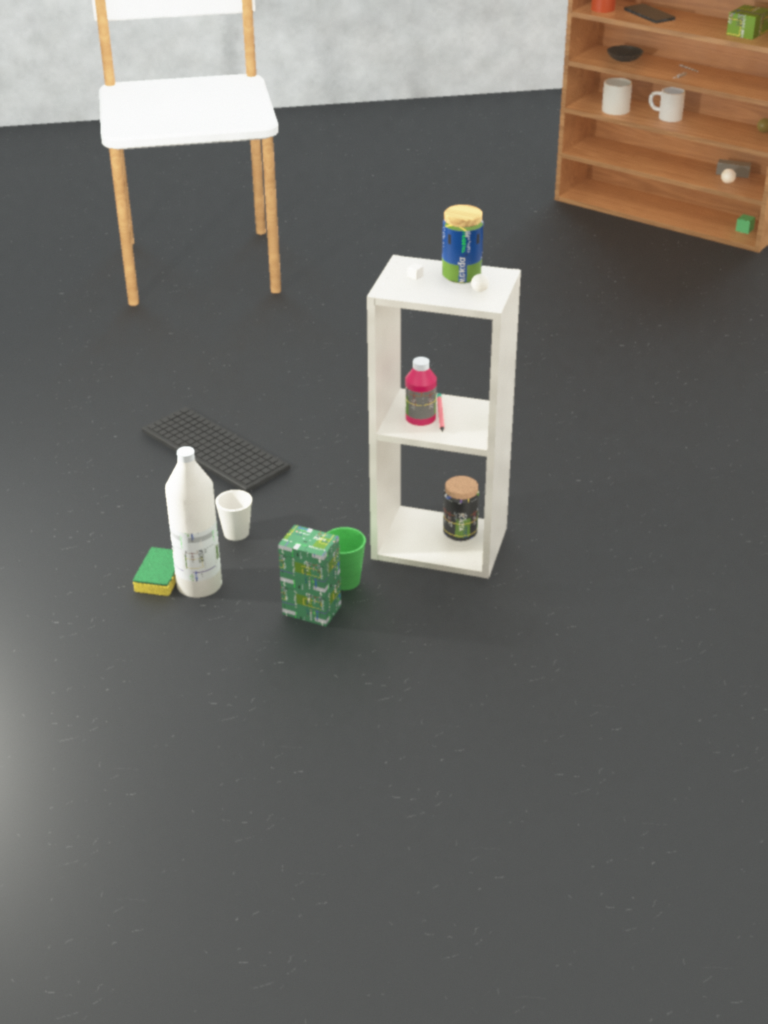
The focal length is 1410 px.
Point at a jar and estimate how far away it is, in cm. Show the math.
Position in the image: (460, 508)
Edge pixels: (461, 476), (461, 540)
Size in the image = 540 - 476 = 64 px
Real size ≈ 13.0 cm
Depth = focal length × real size / size in the image = 1410 × 13.0 / 64 = 286.4 cm
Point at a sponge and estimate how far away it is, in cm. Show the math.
Position in the image: (156, 573)
Edge pixels: (139, 568), (175, 573)
Size in the image = √((175 - 139)² + (573 - 568)²) = 36 px
Real size ≈ 7.2 cm
Depth = focal length × real size / size in the image = 1410 × 7.2 / 36 = 282.0 cm
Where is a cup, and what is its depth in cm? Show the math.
Position in the image: (350, 556)
Edge pixels: (344, 527), (358, 584)
Size in the image = √((358 - 344)² + (584 - 527)²) = 59 px
Real size ≈ 11.5 cm
Depth = focal length × real size / size in the image = 1410 × 11.5 / 59 = 274.8 cm
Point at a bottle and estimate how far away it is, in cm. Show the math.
Position in the image: (193, 527)
Edge pixels: (170, 524), (215, 519)
Size in the image = √((215 - 170)² + (524 - 519)²) = 45 px
Real size ≈ 8.4 cm
Depth = focal length × real size / size in the image = 1410 × 8.4 / 45 = 263.2 cm
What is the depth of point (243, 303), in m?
3.756
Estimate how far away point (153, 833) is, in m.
2.268
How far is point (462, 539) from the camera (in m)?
2.863
